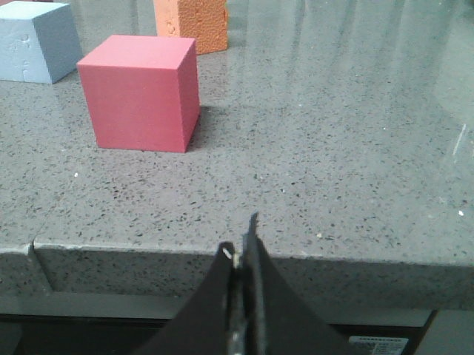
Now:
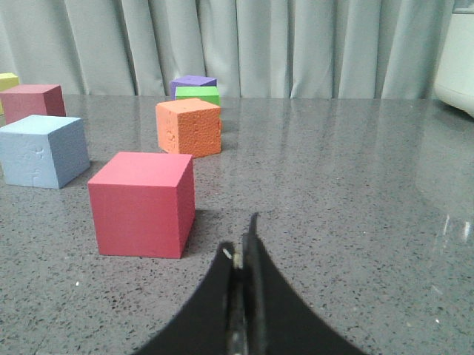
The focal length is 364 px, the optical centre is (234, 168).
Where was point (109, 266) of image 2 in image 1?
[109, 159]
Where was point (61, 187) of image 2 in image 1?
[54, 82]
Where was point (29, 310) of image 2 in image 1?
[27, 199]
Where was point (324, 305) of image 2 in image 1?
[339, 198]
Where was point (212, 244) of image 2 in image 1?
[219, 139]
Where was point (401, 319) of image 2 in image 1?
[421, 210]
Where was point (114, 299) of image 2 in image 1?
[116, 190]
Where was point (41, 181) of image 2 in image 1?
[32, 75]
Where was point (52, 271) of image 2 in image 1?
[49, 162]
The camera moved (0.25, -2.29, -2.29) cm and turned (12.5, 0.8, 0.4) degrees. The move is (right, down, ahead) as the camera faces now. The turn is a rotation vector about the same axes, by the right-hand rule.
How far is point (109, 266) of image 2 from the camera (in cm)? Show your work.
Same point in image 1: (109, 159)
Lens distortion: small
Without the rotation = (109, 159) rotated by (-12.5, -0.8, -0.4) degrees = (101, 240)
Disparity in y = 240 − 266 = -26 px
Pixels from centre = 240 − 168 = 72 px
Depth = (focal length × move down − pixels from centre × move ahead) / disparity = (364 × (-2.29) − 72 × (-2.29)) / (-26) = (-833.56 − (-164.88)) / (-26) = -668.68 / (-26) = 25.7 cm
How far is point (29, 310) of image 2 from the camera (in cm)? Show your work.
Same point in image 1: (27, 199)
Lens distortion: small
Without the rotation = (27, 199) rotated by (-12.5, -0.8, -0.4) degrees = (11, 284)
Disparity in y = 284 − 310 = -26 px
Pixels from centre = 284 − 168 = 116 px
Depth = (focal length × move down − pixels from centre × move ahead) / disparity = (364 × (-2.29) − 116 × (-2.29)) / (-26) = (-833.56 − (-265.64)) / (-26) = -567.92 / (-26) = 21.8 cm
